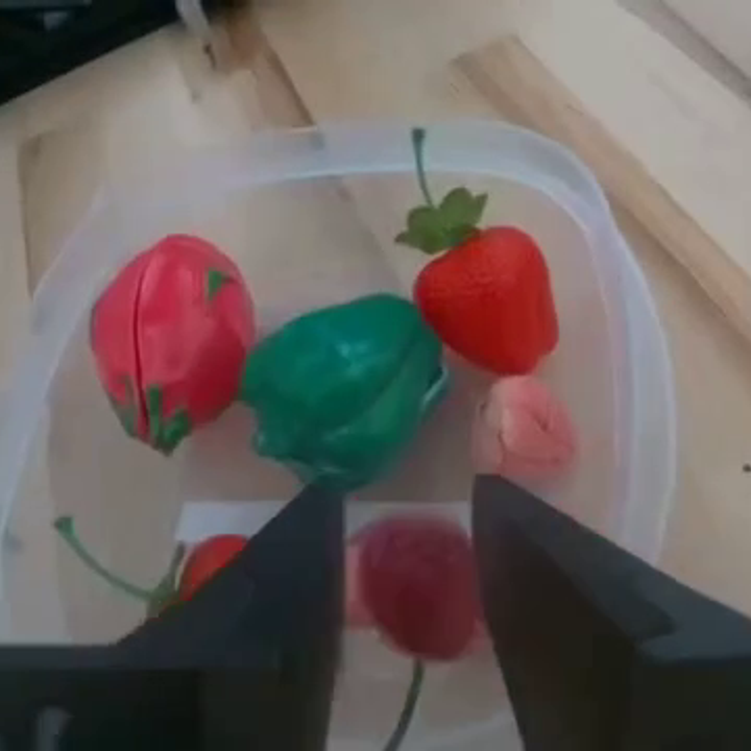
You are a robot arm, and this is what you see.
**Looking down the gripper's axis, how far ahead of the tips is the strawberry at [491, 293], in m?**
0.081

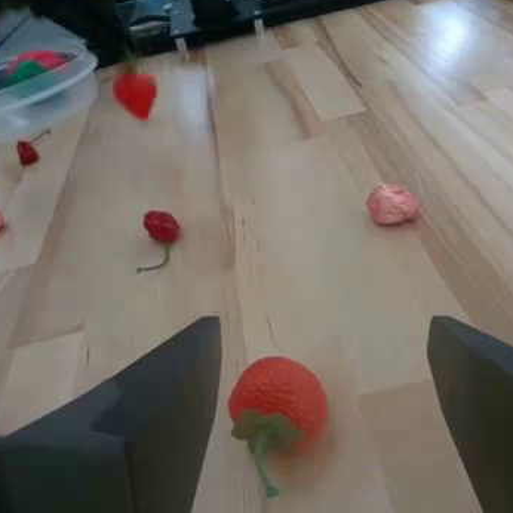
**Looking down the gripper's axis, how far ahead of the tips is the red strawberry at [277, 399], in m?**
0.059

